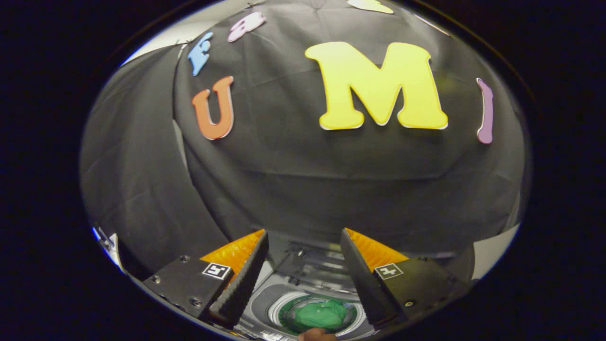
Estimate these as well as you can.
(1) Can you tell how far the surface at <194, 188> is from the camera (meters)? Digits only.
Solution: 0.744
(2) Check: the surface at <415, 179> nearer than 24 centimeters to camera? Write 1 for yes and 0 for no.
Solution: 0
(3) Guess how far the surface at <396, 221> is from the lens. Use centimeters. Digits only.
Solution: 47.0
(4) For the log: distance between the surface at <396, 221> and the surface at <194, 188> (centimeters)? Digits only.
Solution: 106.5
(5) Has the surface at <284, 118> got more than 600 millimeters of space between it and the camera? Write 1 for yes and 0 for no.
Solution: 0
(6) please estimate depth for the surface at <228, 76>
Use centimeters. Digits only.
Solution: 43.3
